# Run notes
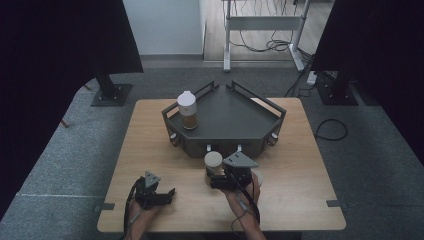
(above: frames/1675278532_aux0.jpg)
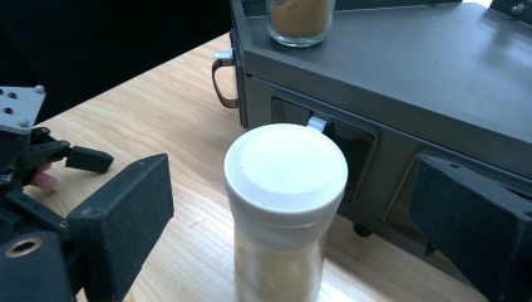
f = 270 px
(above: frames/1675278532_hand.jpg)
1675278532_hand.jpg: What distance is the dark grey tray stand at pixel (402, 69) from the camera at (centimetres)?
20.5 centimeters
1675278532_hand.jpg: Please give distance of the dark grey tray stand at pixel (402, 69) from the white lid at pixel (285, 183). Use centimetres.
15.1 centimeters
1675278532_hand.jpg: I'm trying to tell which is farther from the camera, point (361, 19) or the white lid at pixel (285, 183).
Point (361, 19)
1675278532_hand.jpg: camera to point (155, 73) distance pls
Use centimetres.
44.7 centimeters
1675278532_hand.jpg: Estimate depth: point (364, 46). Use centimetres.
23.5 centimeters
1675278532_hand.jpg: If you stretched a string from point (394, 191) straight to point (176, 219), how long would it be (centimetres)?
18.0 centimeters
